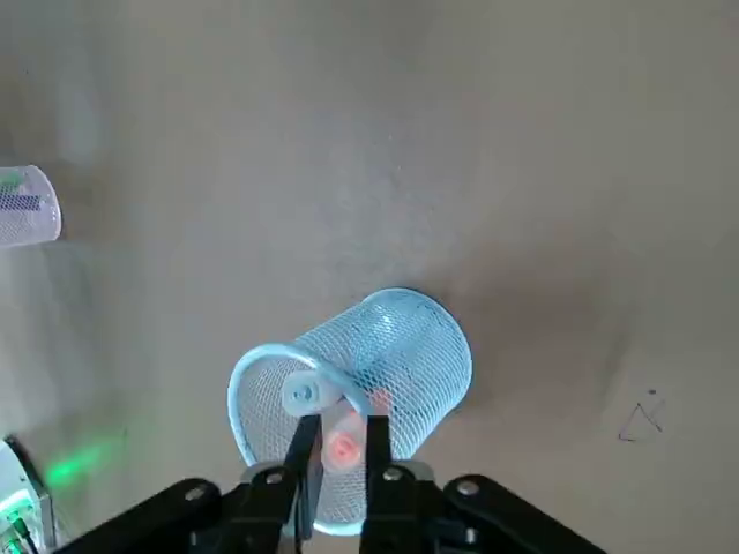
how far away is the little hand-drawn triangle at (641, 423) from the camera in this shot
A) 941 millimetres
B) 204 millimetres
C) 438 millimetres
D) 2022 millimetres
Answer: B)
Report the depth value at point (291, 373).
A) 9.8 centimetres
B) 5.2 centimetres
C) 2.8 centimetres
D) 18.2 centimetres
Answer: D)
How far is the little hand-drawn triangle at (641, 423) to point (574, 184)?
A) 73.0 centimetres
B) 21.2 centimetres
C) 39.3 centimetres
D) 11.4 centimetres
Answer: D)
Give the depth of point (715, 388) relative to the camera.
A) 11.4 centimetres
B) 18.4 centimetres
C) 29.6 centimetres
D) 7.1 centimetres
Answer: B)
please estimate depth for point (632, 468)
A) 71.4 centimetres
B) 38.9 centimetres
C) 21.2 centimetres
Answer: C)
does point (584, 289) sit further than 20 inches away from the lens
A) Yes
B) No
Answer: B)
